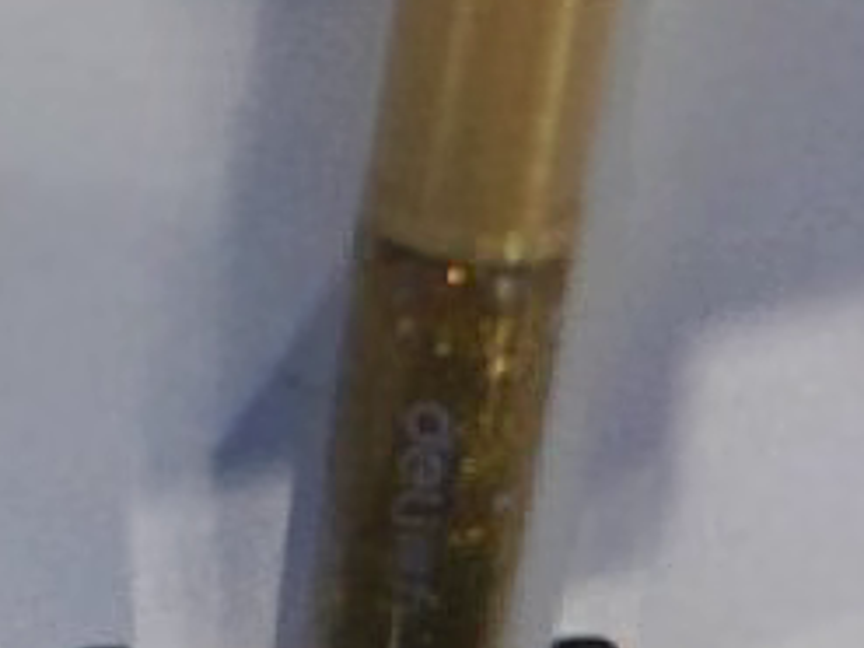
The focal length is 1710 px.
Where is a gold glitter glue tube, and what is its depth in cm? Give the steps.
Position in the image: (428, 607)
Edge pixels: (331, 449), (531, 480)
Apparent size = √((531 − 331)² + (480 − 449)²) = 202 px
True size ≈ 1.4 cm
Depth = focal length × true size / apparent size = 1710 × 1.4 / 202 = 11.9 cm
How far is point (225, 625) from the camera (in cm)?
13.3
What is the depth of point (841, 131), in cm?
11.4
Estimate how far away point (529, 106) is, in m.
0.106
